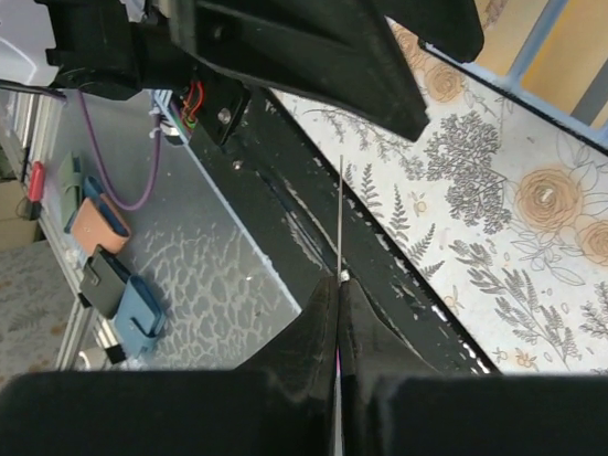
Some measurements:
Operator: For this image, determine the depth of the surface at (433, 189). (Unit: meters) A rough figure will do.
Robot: Roughly 0.34 meters.
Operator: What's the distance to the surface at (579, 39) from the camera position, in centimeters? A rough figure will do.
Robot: 25 centimeters from the camera.
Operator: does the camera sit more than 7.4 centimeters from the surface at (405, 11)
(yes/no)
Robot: yes
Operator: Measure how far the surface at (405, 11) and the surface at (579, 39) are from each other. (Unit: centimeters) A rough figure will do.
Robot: 13 centimeters
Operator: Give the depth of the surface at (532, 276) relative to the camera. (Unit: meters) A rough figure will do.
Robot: Maybe 0.30 meters.
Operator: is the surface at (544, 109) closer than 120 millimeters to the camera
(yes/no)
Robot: no
